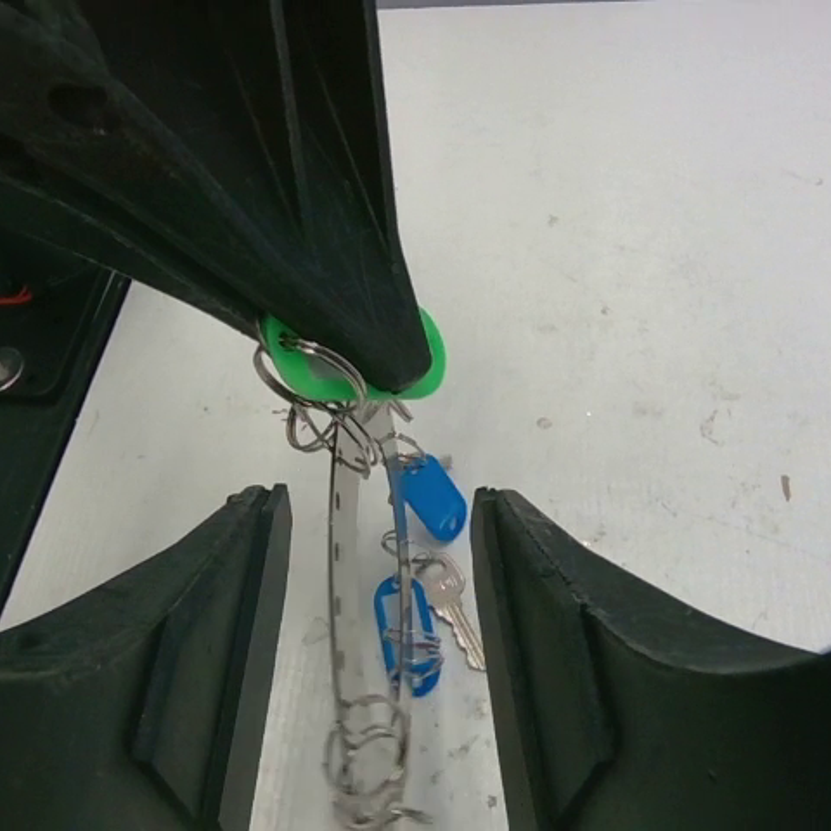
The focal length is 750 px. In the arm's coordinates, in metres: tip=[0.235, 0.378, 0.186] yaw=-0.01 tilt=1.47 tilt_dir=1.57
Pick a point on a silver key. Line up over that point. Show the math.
Silver key: at (442, 575)
Where the gripper would land: (424, 713)
Error right in the image ≈ 0.009 m
Error up in the image ≈ 0.056 m
Image right, in the arm's axes = (cos(yaw), sin(yaw)) = (cos(-0.01), sin(-0.01)) = (1.000, -0.010)
Image up, in the arm's axes = (-sin(yaw), cos(yaw)) = (0.010, 1.000)
Move = error right · image right + error up · image up = 0.009 · (1.000, -0.010) + 0.056 · (0.010, 1.000) = (0.010, 0.056) m
Target = tip + move = (0.235, 0.378) + (0.010, 0.056) = (0.245, 0.434) m
Length of the move = √(0.010² + 0.056²) = 0.057 m
Lined up before the move (within 0.02 m)? 0.057 ≥ 0.02, so no
